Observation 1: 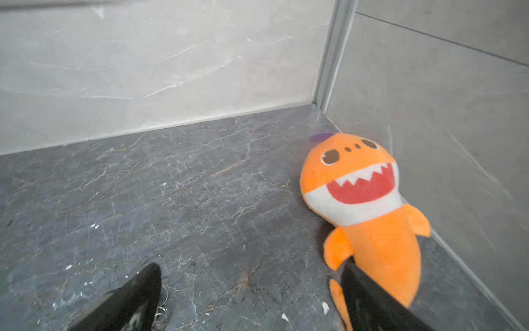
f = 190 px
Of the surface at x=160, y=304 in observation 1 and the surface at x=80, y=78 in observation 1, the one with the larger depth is the surface at x=80, y=78 in observation 1.
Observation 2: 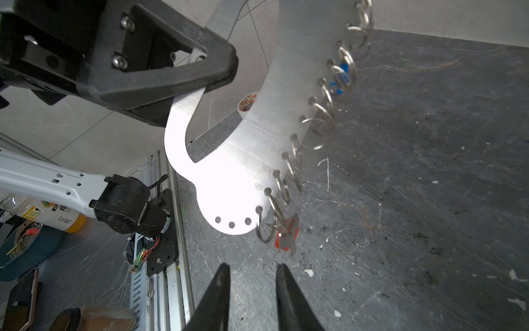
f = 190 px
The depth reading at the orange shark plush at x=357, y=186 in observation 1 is 21.3 centimeters.
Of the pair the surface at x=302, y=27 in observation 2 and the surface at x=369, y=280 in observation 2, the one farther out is the surface at x=369, y=280 in observation 2.
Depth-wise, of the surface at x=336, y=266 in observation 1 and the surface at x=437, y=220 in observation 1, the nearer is the surface at x=336, y=266 in observation 1.
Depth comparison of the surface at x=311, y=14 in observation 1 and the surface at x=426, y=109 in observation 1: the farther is the surface at x=311, y=14 in observation 1.
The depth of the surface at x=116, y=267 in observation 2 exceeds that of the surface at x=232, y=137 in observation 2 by 32.5 centimeters.
